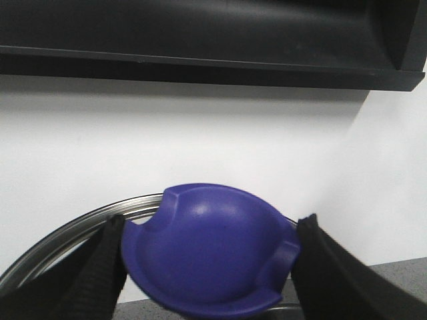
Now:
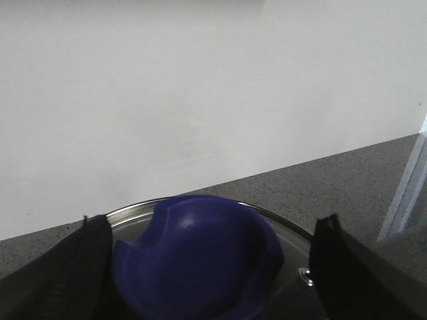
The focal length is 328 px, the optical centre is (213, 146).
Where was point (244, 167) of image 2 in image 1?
hidden
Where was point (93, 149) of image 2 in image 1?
hidden
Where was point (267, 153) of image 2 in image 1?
hidden
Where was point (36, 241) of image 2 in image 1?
[145, 310]
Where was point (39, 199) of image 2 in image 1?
hidden
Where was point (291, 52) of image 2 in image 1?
[373, 165]
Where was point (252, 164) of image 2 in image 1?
hidden
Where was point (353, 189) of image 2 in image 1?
out of view
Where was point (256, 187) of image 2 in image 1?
hidden
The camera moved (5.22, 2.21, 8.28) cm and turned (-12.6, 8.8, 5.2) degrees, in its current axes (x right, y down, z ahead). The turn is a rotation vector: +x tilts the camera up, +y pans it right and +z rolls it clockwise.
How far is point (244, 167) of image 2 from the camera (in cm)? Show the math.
Same point in image 1: hidden, so can't triangulate
Estimated depth ≈ 47.6 cm
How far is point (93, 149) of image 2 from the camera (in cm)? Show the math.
Same point in image 1: hidden, so can't triangulate
Estimated depth ≈ 36.3 cm
